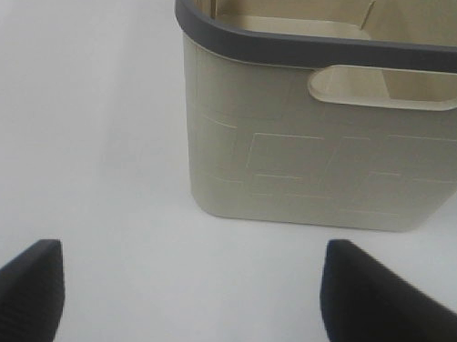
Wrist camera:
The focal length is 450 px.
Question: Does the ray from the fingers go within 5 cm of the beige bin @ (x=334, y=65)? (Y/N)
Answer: N.

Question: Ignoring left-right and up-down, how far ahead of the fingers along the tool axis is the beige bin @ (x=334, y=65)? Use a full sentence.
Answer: The remaining forward travel before the fingers are even with the beige bin @ (x=334, y=65) is 5.7 in.

